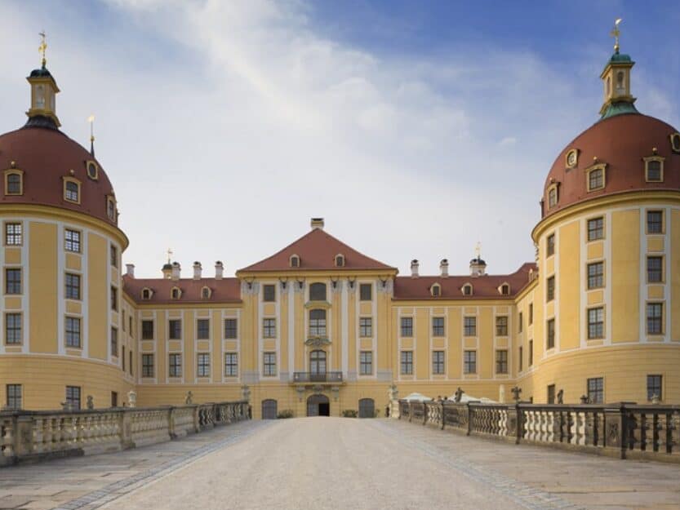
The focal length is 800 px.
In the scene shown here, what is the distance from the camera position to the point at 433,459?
52.0 feet

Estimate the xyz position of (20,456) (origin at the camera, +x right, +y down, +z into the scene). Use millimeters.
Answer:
(-5964, 3757, 14975)

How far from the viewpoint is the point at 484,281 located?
6651 cm

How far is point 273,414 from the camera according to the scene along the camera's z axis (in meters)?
61.9

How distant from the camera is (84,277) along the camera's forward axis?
4797cm

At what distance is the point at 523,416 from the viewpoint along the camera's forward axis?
65.5 ft

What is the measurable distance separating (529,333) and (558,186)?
13675 millimetres

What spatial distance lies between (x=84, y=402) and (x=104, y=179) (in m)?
14.4

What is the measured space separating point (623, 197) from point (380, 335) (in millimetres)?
25629

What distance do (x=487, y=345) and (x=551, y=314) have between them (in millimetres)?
16460

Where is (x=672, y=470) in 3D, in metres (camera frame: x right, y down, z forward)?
(5.22, 3.39, 12.74)

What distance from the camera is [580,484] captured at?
37.2 feet

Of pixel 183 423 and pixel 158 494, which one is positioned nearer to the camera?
pixel 158 494

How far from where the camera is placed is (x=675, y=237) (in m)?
42.7

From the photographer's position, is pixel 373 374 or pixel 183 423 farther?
pixel 373 374

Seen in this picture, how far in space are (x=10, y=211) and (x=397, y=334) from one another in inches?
1224

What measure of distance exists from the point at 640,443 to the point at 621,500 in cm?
568

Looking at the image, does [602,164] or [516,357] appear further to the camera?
[516,357]

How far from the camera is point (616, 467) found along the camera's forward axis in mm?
13383

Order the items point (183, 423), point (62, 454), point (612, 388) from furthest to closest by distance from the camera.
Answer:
point (612, 388) > point (183, 423) > point (62, 454)

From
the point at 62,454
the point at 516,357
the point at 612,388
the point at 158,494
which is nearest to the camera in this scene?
the point at 158,494

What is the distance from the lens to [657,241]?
4266 cm

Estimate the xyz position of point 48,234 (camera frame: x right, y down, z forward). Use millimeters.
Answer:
(-16949, -1184, 46416)
